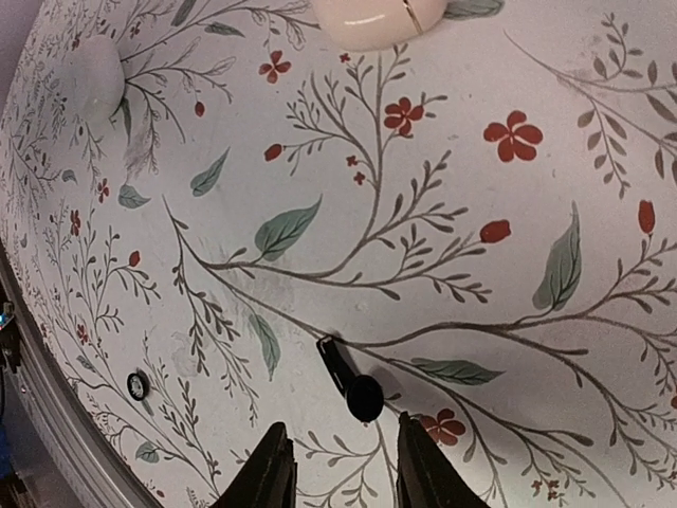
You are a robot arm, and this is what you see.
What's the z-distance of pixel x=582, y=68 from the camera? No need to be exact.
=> 8 centimetres
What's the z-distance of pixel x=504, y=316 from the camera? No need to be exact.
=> 10 centimetres
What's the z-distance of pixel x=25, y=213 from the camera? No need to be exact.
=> 25 centimetres
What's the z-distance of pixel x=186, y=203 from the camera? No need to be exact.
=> 15 centimetres
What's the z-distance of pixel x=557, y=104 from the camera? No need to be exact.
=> 9 centimetres
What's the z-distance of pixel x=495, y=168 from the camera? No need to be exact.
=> 10 centimetres
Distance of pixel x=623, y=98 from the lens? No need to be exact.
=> 8 centimetres
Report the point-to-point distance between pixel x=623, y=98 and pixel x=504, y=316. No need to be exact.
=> 8 centimetres
